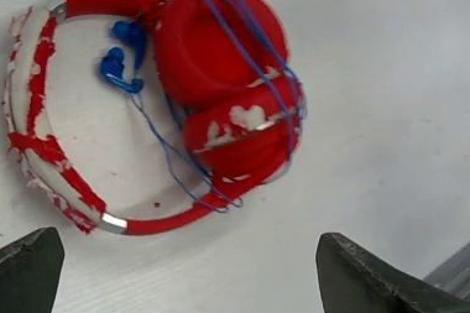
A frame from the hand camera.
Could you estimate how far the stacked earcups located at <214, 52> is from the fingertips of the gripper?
The gap between the jaw tips and the stacked earcups located at <214, 52> is about 19.4 cm.
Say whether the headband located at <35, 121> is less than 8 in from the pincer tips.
Yes
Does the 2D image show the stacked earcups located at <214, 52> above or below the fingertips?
In the 2D image, the stacked earcups located at <214, 52> is above the fingertips.
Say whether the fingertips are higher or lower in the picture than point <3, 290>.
In the picture, the fingertips appear higher than point <3, 290>.
